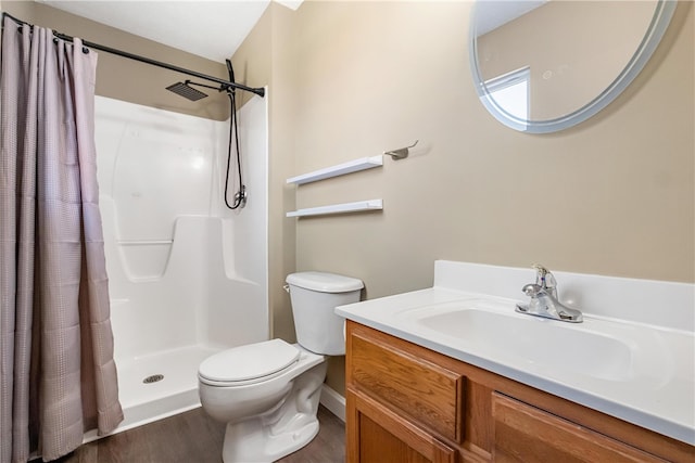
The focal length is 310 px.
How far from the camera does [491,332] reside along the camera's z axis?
2.92 feet

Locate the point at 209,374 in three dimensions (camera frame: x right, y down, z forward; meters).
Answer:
(-0.56, 0.58, 1.25)

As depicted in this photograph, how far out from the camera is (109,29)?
86.0 inches

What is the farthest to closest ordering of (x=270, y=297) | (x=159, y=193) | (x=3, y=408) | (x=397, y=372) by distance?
1. (x=159, y=193)
2. (x=270, y=297)
3. (x=3, y=408)
4. (x=397, y=372)

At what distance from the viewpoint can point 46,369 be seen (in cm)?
136

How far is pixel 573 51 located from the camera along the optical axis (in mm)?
854

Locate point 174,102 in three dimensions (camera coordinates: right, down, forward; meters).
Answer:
(-1.36, -1.01, 2.43)

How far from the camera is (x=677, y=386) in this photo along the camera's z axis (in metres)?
0.46

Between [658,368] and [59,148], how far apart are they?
84.1 inches

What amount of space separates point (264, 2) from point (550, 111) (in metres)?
1.85

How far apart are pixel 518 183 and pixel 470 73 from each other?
43 centimetres

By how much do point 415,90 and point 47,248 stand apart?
5.64 ft

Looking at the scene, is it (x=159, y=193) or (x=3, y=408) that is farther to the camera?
(x=159, y=193)

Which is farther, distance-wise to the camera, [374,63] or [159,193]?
[159,193]

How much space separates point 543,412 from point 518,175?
69 cm

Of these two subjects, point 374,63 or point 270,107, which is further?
point 270,107

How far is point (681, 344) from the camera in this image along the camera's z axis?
2.03 feet

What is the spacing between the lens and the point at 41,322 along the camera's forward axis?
137 centimetres

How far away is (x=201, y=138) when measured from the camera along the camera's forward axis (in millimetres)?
2551

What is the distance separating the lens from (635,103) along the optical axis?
2.45ft

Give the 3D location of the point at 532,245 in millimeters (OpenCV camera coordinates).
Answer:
(552, 42, 926)

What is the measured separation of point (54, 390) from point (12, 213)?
0.79 metres

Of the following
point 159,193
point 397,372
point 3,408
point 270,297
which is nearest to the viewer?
point 397,372
